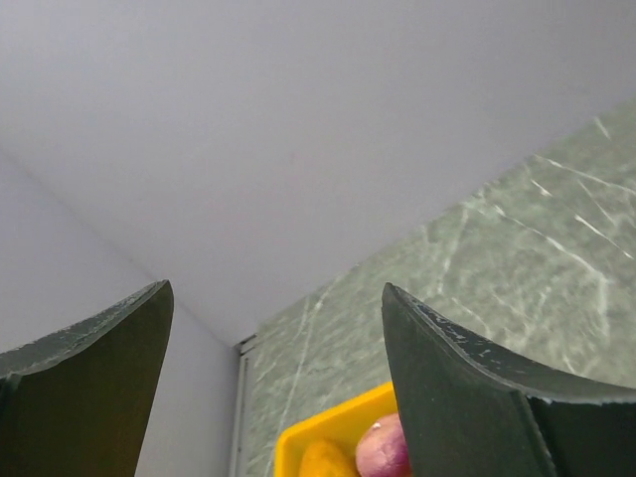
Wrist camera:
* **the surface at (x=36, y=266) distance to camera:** 0.53 m.
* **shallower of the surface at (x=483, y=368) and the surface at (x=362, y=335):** The surface at (x=483, y=368).
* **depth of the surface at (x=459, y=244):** 0.61 m.
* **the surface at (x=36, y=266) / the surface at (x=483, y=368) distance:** 0.59 m.
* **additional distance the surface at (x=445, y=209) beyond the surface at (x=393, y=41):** 0.13 m.
